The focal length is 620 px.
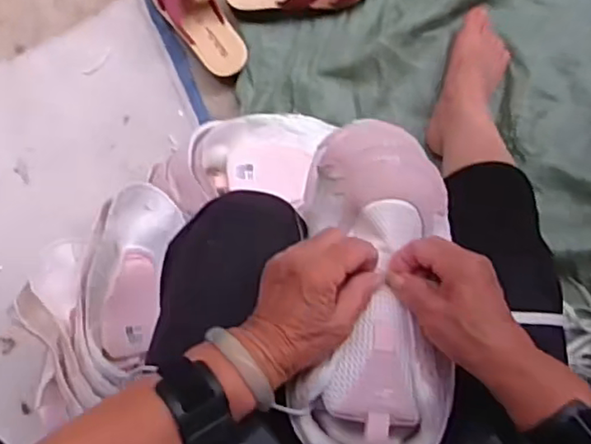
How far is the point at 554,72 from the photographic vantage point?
903 millimetres

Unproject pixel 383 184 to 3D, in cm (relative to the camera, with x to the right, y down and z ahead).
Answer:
(6.6, -2.8, 48.4)

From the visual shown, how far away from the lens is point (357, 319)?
44.6 cm

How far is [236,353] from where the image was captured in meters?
0.409

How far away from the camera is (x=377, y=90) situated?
0.905 metres

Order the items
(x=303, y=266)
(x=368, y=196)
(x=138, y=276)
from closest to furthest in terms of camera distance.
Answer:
1. (x=303, y=266)
2. (x=368, y=196)
3. (x=138, y=276)

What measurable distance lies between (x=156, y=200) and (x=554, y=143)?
1.812 feet

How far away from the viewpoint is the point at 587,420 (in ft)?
1.225

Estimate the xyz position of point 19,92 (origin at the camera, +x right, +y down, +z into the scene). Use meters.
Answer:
(-0.421, -0.197, 0.921)

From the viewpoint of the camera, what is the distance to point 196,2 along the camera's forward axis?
36.01 inches

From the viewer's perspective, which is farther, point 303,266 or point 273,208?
point 273,208

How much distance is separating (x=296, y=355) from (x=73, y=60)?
2.284ft

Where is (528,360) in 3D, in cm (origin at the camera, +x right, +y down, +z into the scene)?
(14.1, 8.5, 39.2)

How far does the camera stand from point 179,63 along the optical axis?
92.9 centimetres

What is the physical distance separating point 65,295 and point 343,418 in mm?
362

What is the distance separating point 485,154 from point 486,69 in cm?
18.7

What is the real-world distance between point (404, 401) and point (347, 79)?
0.578 metres

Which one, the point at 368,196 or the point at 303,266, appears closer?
the point at 303,266

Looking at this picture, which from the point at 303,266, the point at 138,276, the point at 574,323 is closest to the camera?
the point at 303,266

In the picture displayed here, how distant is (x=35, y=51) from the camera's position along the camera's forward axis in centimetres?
93.2

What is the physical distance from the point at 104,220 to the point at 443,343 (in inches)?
15.43

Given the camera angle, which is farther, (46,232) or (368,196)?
(46,232)

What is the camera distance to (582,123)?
0.892m
